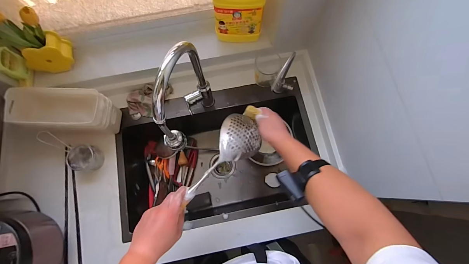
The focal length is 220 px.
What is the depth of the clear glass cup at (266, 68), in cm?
77.2
